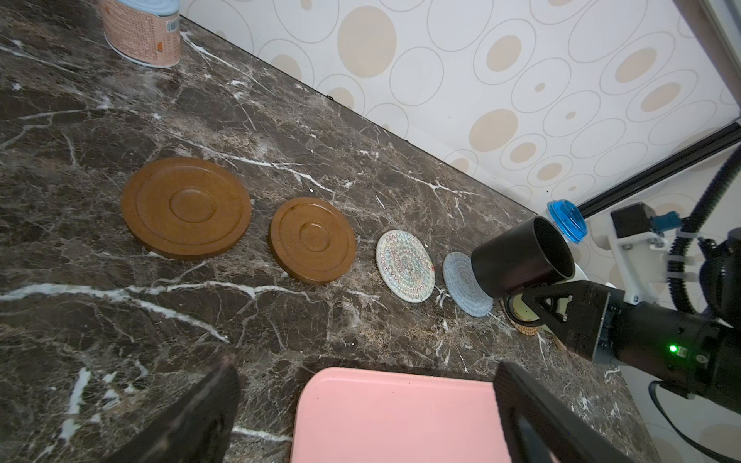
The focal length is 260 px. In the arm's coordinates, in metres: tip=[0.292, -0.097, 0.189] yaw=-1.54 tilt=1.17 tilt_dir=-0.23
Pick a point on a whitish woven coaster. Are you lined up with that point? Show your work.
Whitish woven coaster: pixel (404, 265)
Going straight down, the gripper lands at: (260, 410)
Error right in the picture ≈ 0.161 m
Error up in the picture ≈ 0.170 m
Picture right, in the arm's axes = (cos(yaw), sin(yaw)) = (cos(-1.54), sin(-1.54)) = (0.031, -1.000)
Picture up, in the arm's axes = (-sin(yaw), cos(yaw)) = (1.000, 0.031)
Move = error right * picture right + error up * picture up = 0.161 * (0.031, -1.000) + 0.170 * (1.000, 0.031) = (0.175, -0.156) m
Goal = tip + move = (0.292, -0.097) + (0.175, -0.156) = (0.467, -0.253) m
Distance to move = sqrt(0.175^2 + (-0.156)^2) = 0.234 m
Lined up (within 0.02 m)? 0.234 >= 0.02, so no
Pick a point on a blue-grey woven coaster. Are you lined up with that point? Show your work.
Blue-grey woven coaster: pixel (462, 288)
Going straight down, the gripper lands at: (260, 410)
Error right in the picture ≈ 0.277 m
Error up in the picture ≈ 0.163 m
Picture right, in the arm's axes = (cos(yaw), sin(yaw)) = (cos(-1.54), sin(-1.54)) = (0.031, -1.000)
Picture up, in the arm's axes = (-sin(yaw), cos(yaw)) = (1.000, 0.031)
Move = error right * picture right + error up * picture up = 0.277 * (0.031, -1.000) + 0.163 * (1.000, 0.031) = (0.172, -0.272) m
Goal = tip + move = (0.292, -0.097) + (0.172, -0.272) = (0.464, -0.369) m
Distance to move = sqrt(0.172^2 + (-0.272)^2) = 0.322 m
Lined up (within 0.02 m)? 0.322 >= 0.02, so no
